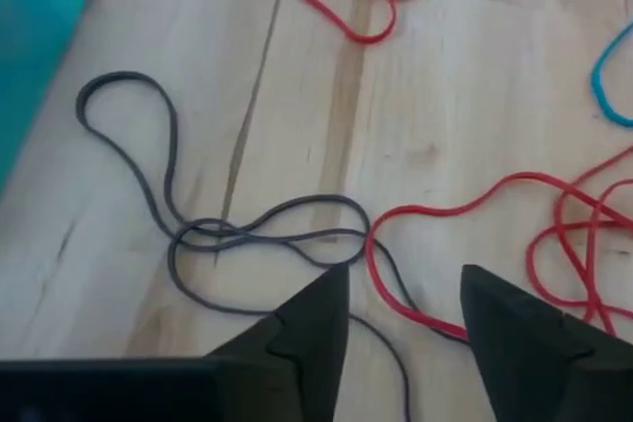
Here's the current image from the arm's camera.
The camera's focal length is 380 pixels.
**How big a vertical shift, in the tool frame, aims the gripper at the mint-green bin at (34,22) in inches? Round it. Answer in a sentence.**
In the gripper's frame, the mint-green bin's up/down displacement from the approach line is 3 inches up.

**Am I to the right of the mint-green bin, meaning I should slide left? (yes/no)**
Yes

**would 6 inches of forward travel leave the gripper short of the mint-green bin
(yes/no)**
No

